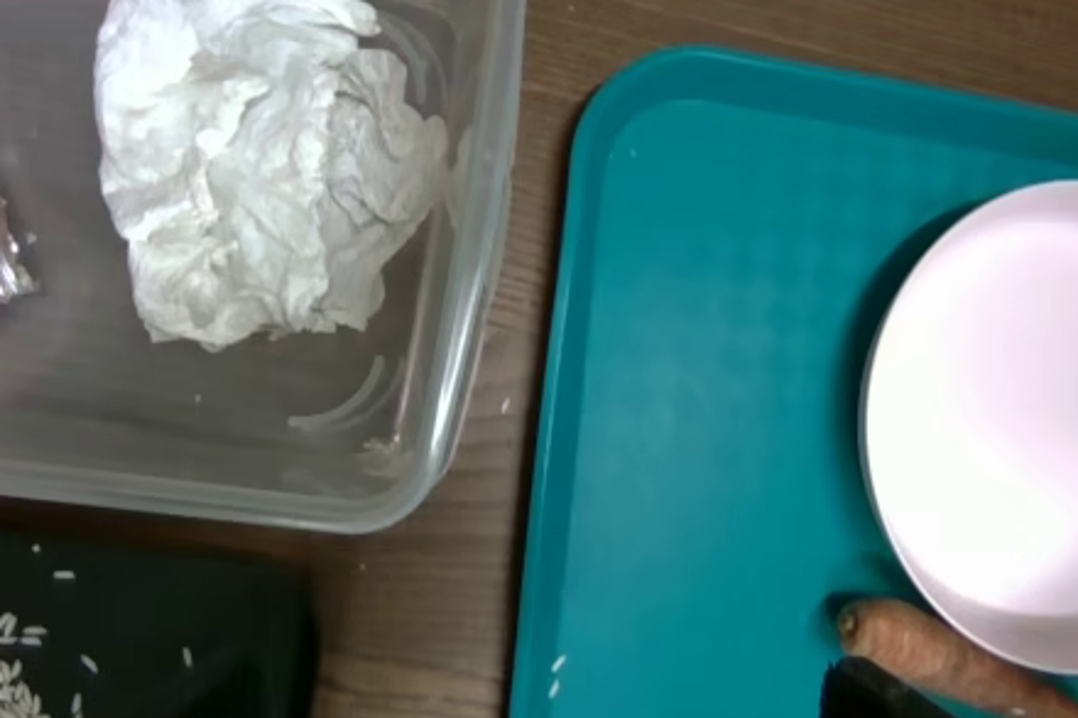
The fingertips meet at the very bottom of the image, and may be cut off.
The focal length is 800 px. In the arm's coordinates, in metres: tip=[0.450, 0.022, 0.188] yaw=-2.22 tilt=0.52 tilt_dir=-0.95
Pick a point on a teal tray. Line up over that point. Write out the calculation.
Teal tray: pixel (772, 175)
Going straight down, the gripper lands at: (453, 522)
Gap right in the picture ≈ 0.117 m
Gap up in the picture ≈ 0.132 m
Picture right, in the arm's axes = (cos(yaw), sin(yaw)) = (cos(-2.22), sin(-2.22)) = (-0.605, -0.797)
Picture up, in the arm's axes = (-sin(yaw), cos(yaw)) = (0.797, -0.605)
Move = gap right · picture right + gap up · picture up = 0.117 · (-0.605, -0.797) + 0.132 · (0.797, -0.605) = (0.034, -0.173) m
Goal = tip + move = (0.450, 0.022) + (0.034, -0.173) = (0.484, -0.151) m
Length of the move = √(0.034² + (-0.173)²) = 0.176 m
Lined up already (within 0.02 m)? 0.176 ≥ 0.02, so no
